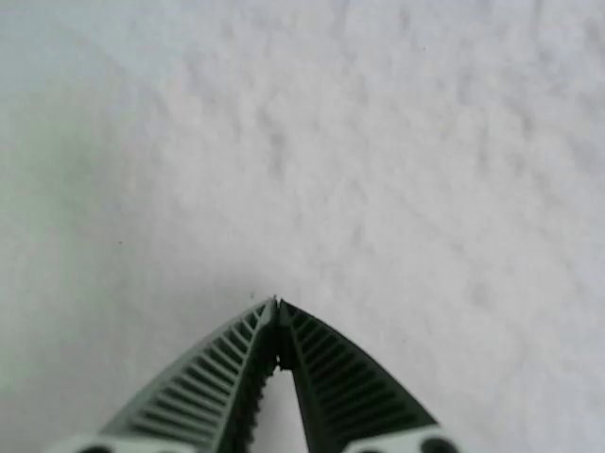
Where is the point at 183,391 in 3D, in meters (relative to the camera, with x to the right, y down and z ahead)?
(-0.024, 0.034, 0.087)

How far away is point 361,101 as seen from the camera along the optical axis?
138 mm

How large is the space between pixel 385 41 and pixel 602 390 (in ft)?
0.399

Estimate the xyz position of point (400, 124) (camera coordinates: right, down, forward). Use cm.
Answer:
(3.1, -3.2, 13.5)

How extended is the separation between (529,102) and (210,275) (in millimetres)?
113

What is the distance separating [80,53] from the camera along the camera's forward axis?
15.5cm

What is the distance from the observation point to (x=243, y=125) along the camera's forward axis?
0.142 metres

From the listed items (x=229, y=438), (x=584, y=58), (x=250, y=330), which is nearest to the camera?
(x=229, y=438)

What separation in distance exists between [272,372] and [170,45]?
4.54 inches

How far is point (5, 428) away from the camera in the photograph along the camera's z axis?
13.6 cm

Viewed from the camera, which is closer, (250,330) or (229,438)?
(229,438)

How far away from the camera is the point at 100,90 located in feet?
0.497

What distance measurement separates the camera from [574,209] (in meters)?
0.125

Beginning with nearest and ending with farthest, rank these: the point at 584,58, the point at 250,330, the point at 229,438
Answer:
1. the point at 229,438
2. the point at 250,330
3. the point at 584,58

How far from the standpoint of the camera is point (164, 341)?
0.440 ft

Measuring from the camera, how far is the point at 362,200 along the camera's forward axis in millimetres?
133

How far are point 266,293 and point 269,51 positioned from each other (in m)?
0.081

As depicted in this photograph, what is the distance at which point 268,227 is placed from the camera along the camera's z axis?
136 mm

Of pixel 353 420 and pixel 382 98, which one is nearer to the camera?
pixel 353 420

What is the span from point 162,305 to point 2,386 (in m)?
0.059

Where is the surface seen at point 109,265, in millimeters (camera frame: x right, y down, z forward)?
(-63, 14, 140)

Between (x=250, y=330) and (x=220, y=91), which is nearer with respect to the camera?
(x=250, y=330)
